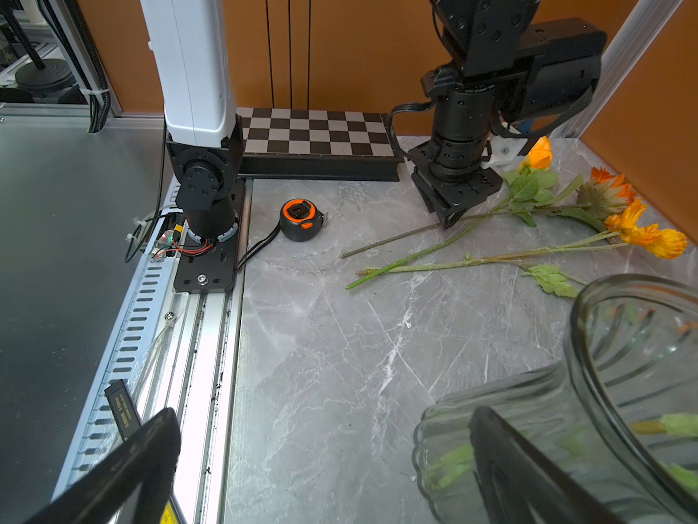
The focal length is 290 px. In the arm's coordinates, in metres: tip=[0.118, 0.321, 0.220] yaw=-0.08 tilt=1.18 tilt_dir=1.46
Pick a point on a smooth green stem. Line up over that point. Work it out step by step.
Smooth green stem: pixel (400, 263)
Spot straight below the gripper: (303, 484)
Offset right in the picture ≈ 0.123 m
Offset up in the picture ≈ 0.230 m
Picture right, in the arm's axes = (cos(yaw), sin(yaw)) = (cos(-0.08), sin(-0.08)) = (0.997, -0.080)
Picture up, in the arm's axes = (-sin(yaw), cos(yaw)) = (0.080, 0.997)
Move = offset right · picture right + offset up · picture up = 0.123 · (0.997, -0.080) + 0.230 · (0.080, 0.997) = (0.141, 0.219) m
Goal = tip + move = (0.118, 0.321) + (0.141, 0.219) = (0.259, 0.540) m
Length of the move = √(0.141² + 0.219²) = 0.260 m
Lined up already (within 0.02 m)? 0.260 ≥ 0.02, so no
